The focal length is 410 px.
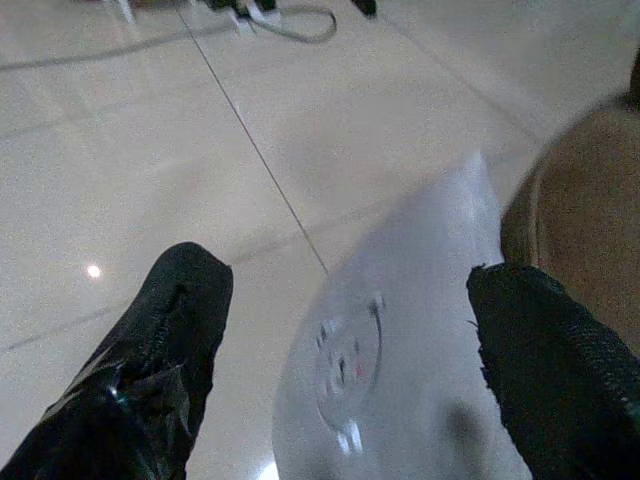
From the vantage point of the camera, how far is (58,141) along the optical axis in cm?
88.8

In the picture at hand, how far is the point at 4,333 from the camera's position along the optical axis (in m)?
0.64

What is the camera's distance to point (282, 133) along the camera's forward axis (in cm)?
88.7

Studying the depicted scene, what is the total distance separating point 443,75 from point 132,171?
0.75 m

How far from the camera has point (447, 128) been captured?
87.7cm

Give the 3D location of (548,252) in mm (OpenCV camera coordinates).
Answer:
(153, 11, 272)

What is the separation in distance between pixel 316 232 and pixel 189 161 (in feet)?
1.07

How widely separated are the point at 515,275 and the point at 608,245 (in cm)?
21.9

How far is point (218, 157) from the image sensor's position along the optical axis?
2.798ft

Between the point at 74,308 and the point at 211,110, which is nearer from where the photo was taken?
the point at 74,308

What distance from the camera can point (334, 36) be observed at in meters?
1.11

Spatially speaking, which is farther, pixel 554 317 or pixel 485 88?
pixel 485 88

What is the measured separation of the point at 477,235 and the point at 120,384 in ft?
0.86

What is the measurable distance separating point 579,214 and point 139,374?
0.30 meters

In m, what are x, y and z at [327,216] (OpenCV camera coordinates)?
(0.012, -0.037, 0.759)

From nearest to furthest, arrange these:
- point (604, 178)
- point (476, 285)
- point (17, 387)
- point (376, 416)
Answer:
point (476, 285) → point (376, 416) → point (604, 178) → point (17, 387)

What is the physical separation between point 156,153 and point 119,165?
0.258 ft

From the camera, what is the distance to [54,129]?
0.91 metres

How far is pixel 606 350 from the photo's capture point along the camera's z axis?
6.3cm

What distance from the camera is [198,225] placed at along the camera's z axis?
2.484 ft

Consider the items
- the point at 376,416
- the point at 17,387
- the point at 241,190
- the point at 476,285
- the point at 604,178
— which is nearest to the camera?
the point at 476,285

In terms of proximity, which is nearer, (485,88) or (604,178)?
(604,178)

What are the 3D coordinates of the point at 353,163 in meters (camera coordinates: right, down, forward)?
(0.066, -0.149, 0.831)
